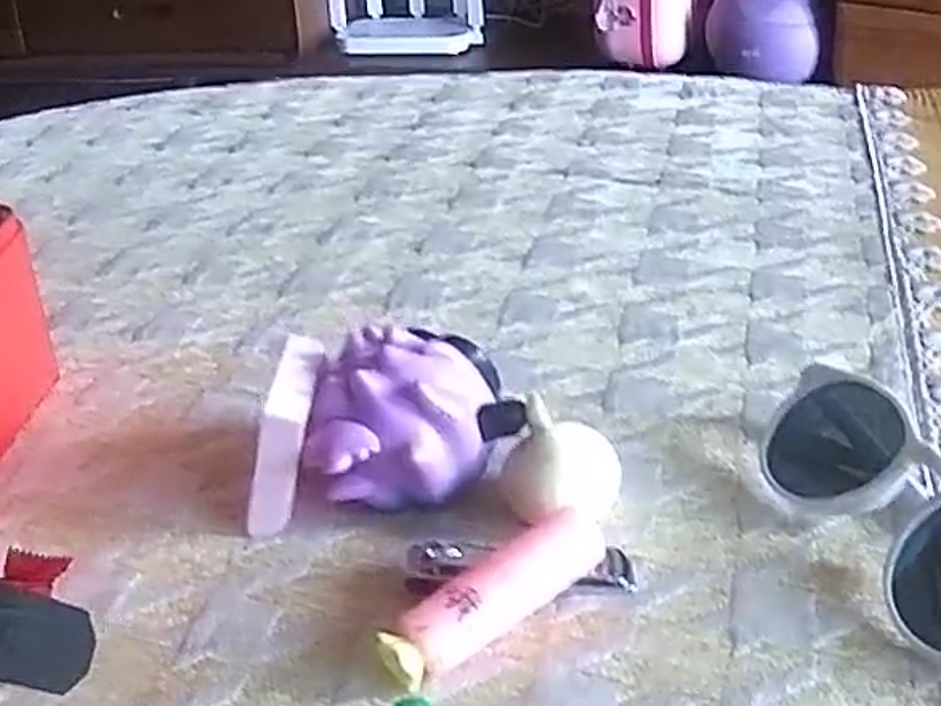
**Question:** If this photo were rotated 180 degrees, would the pink tube end up to the left or right of the purple knobbly toy?
a: left b: right
**Answer:** a

**Question:** To keep a tool well away from the pink tube, on which side of the purple knobbly toy should it wait, right or left in the image?
a: left b: right
**Answer:** a

